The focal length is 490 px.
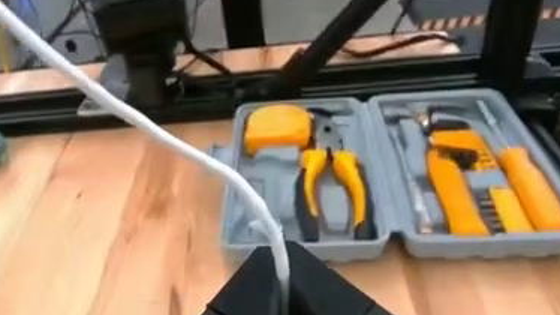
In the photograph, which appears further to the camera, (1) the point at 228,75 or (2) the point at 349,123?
(1) the point at 228,75

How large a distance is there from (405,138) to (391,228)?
0.389 ft

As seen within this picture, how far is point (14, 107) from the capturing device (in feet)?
1.850

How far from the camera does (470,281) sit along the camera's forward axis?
1.092 feet

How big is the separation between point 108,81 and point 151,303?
32.3cm

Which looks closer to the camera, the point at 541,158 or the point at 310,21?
the point at 541,158

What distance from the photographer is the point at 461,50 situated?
62.3 cm

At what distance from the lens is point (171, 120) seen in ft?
1.709

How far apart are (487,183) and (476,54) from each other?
0.225m

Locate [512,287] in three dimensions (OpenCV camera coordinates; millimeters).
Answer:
(152, 85, 327)

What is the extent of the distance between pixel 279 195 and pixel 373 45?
0.321 m

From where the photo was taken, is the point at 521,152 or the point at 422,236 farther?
the point at 521,152

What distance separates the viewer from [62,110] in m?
0.536

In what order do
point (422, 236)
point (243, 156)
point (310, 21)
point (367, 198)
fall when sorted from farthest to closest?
point (310, 21), point (243, 156), point (367, 198), point (422, 236)

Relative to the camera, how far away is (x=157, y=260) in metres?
0.364

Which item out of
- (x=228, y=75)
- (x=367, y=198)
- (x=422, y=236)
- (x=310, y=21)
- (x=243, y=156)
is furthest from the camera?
(x=310, y=21)

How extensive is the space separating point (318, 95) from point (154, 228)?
226 millimetres

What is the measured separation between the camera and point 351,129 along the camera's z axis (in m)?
0.457

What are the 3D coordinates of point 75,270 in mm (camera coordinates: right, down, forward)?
(-158, 87, 359)

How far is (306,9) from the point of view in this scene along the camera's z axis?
2.817m

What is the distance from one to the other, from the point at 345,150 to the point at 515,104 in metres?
0.187

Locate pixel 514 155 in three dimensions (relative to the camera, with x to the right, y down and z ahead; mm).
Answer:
(184, -1, 402)

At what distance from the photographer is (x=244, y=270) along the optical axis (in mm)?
86
